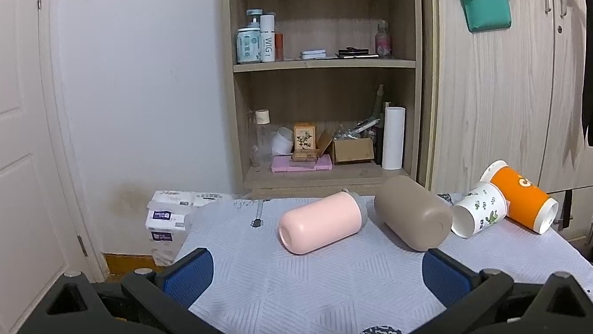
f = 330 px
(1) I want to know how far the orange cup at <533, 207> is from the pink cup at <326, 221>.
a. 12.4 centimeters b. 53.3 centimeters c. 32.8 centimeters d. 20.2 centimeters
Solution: c. 32.8 centimeters
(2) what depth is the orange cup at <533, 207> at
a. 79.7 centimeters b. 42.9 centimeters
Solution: b. 42.9 centimeters
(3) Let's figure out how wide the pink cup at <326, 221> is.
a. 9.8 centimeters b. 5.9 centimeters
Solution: b. 5.9 centimeters
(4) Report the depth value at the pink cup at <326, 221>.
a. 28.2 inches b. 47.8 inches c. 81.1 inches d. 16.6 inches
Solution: d. 16.6 inches
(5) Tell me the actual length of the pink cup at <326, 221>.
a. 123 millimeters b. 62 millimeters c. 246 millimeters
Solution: a. 123 millimeters
